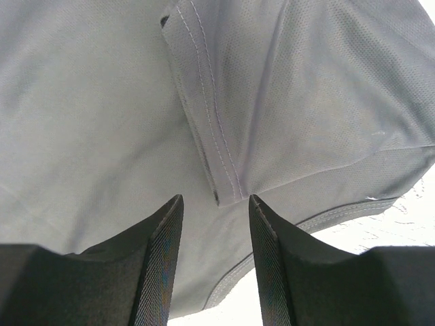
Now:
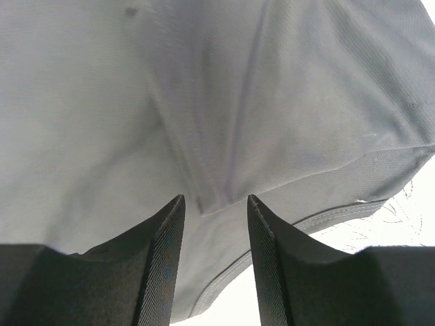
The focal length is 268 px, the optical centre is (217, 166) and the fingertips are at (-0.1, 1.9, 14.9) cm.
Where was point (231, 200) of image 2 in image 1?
[246, 193]
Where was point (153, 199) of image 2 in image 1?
[174, 190]
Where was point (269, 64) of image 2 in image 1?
[283, 66]
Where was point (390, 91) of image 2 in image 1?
[397, 92]
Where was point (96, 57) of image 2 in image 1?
[131, 59]
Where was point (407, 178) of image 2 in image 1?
[417, 177]
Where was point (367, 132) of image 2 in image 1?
[376, 131]
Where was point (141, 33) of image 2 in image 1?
[172, 37]
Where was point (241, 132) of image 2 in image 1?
[257, 129]
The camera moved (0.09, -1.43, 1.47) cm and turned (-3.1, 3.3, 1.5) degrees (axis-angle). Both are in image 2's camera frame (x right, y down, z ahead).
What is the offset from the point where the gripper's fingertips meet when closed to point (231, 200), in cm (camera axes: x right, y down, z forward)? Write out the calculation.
In image 1: (246, 193)
Lens distortion: small
Corrected for the turn = (246, 193) rotated by (3.1, -3.3, -1.5) degrees = (231, 178)
Shift in y = 178 − 200 = -22 px
Pixels from centre = 178 − 166 = 12 px
Depth = (focal length × move down − pixels from centre × move ahead) ÷ shift = (268 × (-1.43) − 12 × 1.47) ÷ (-22) = (-383.24 − 17.64) ÷ (-22) = -400.88 ÷ (-22) = 18.2 cm
Right of the camera = (x − centre x) × depth ÷ focal length = (231 − 217) × 18.2 ÷ 268 = 1.0 cm
Down from the camera = (y − centre y) × depth ÷ focal length = (200 − 166) × 18.2 ÷ 268 = 2.3 cm
Offset = (right, down, depth) − fingertips = (1.0, 2.3, 18.2) − (-0.1, 1.9, 14.9) = (1.1, 0.4, 3.3) cm
Between the fingers? no
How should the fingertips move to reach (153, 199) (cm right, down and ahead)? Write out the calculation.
In image 1: (174, 190)
Lens distortion: small
Corrected for the turn = (174, 190) rotated by (3.1, -3.3, -1.5) degrees = (159, 177)
Shift in y = 177 − 199 = -22 px
Pixels from centre = 177 − 166 = 11 px
Depth = (focal length × move down − pixels from centre × move ahead) ÷ shift = (268 × (-1.43) − 11 × 1.47) ÷ (-22) = (-383.24 − 16.17) ÷ (-22) = -399.41 ÷ (-22) = 18.2 cm
Right of the camera = (x − centre x) × depth ÷ focal length = (153 − 217) × 18.2 ÷ 268 = -4.3 cm
Down from the camera = (y − centre y) × depth ÷ focal length = (199 − 166) × 18.2 ÷ 268 = 2.2 cm
Offset = (right, down, depth) − fingertips = (-4.3, 2.2, 18.2) − (-0.1, 1.9, 14.9) = (-4.2, 0.3, 3.3) cm
Between the fingers? no
